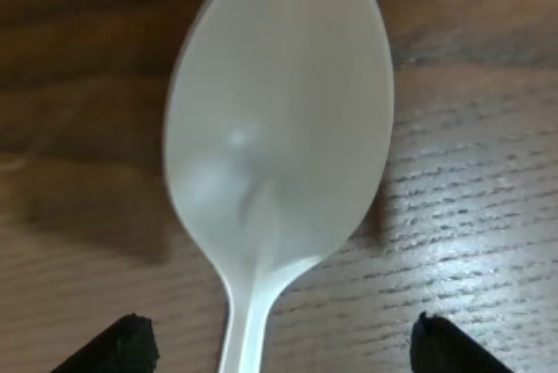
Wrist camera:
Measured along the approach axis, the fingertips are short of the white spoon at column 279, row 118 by 1.6 centimetres.
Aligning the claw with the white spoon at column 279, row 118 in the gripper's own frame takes 0.1 centimetres right and 3.7 centimetres up.
